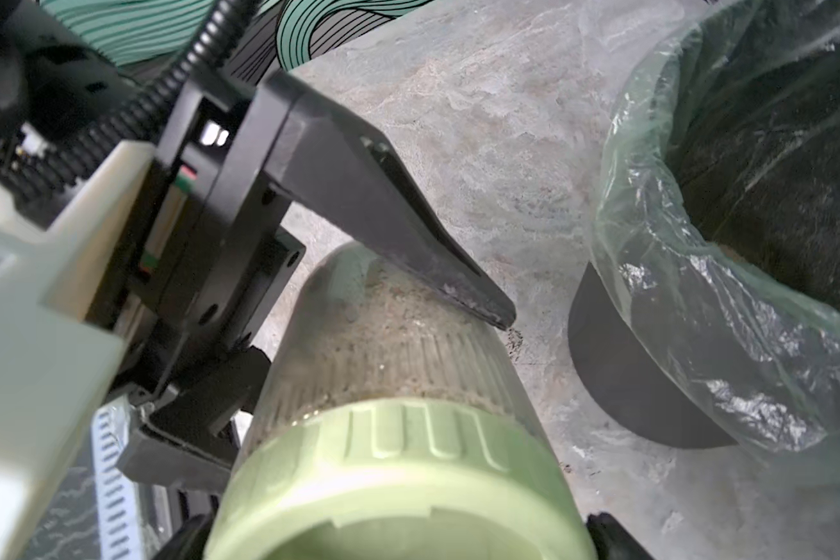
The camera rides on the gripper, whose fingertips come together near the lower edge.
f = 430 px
The depth at the black round bin located at (808, 179) is twelve inches.
The lateral offset of the black round bin located at (808, 179) from the gripper fingertips is eleven inches to the right.
In the camera picture, the vertical way to aim at the black round bin located at (808, 179) is up.
